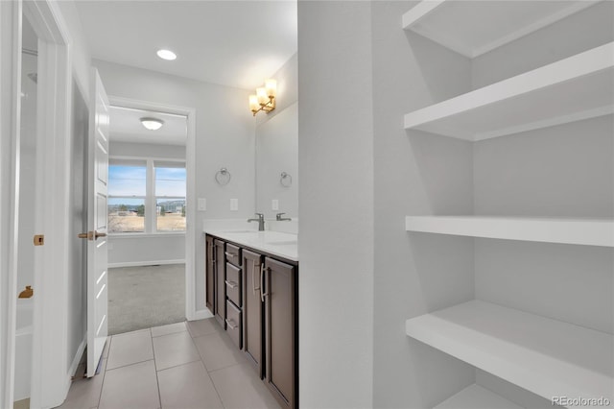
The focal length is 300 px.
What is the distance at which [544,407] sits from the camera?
0.84 meters

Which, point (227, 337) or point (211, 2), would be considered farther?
point (227, 337)

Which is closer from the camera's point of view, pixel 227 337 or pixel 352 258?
pixel 352 258

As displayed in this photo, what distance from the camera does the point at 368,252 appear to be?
0.83m

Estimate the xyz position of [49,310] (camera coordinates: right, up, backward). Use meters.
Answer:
(-1.45, -0.59, -1.70)

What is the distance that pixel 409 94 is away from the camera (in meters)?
0.89

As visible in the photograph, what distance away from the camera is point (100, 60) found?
2744 millimetres

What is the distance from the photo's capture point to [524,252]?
91 centimetres

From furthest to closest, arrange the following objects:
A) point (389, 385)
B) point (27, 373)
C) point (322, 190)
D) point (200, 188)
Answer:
point (200, 188) > point (27, 373) > point (322, 190) > point (389, 385)

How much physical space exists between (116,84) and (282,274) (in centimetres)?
259

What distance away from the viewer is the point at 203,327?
9.24 feet

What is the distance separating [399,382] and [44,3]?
212cm

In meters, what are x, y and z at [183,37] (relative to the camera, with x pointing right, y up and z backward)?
(-0.99, 1.34, -2.43)

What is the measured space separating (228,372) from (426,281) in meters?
1.65

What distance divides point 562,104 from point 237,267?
1913 millimetres

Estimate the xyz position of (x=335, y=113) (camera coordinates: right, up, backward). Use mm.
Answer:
(91, 291, -969)

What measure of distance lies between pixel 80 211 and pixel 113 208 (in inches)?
163

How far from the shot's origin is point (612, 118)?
729 mm

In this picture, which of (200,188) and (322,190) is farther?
(200,188)

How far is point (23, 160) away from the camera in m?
2.40

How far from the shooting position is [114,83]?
2.81m

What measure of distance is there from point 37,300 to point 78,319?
0.61m

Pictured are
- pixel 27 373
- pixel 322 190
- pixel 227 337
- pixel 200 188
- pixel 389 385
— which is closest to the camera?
pixel 389 385
